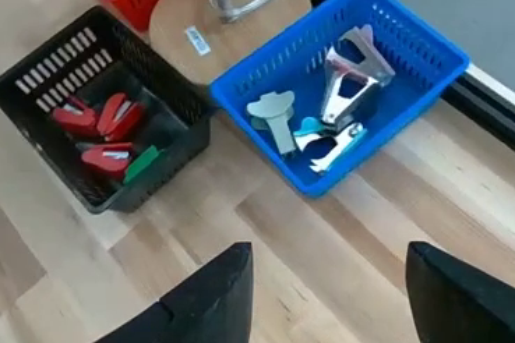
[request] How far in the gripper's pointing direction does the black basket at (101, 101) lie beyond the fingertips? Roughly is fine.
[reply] About 30 cm along the axis.
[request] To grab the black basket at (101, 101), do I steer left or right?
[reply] Pretty sure it's left.
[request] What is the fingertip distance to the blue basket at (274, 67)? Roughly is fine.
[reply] The fingertips are 27 cm from the blue basket at (274, 67).
